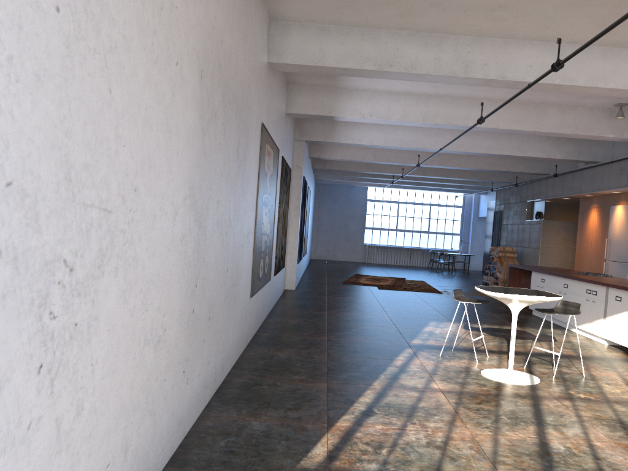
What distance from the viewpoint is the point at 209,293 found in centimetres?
418

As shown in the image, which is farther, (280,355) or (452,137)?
(452,137)

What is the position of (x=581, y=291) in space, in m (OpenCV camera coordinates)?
(4.10, 0.73, 9.10)

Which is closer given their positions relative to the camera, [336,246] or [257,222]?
[257,222]

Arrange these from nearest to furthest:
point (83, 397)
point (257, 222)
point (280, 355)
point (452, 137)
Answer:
point (83, 397) < point (280, 355) < point (257, 222) < point (452, 137)

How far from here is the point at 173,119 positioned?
2.94 metres

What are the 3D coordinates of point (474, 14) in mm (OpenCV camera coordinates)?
(1521, -2586, 6029)

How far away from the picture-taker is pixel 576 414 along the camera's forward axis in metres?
4.78

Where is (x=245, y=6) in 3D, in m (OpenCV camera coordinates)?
(-0.82, -2.15, 4.84)

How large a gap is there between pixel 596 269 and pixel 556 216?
278cm

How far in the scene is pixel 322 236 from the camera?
25.6 m

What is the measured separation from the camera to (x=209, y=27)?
359cm

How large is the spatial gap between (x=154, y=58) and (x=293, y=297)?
29.3 ft

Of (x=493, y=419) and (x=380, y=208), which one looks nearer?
(x=493, y=419)

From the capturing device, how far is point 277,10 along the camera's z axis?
6296 millimetres

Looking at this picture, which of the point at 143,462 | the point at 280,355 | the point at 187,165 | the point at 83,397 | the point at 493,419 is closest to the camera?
the point at 83,397

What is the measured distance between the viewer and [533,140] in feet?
41.2

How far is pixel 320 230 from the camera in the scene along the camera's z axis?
25.6 meters

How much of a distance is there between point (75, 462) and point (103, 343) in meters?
0.44

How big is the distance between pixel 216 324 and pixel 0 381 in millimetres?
3057

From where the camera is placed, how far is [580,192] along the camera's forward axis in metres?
12.9

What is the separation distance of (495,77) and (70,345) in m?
6.12

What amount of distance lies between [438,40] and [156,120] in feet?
16.2
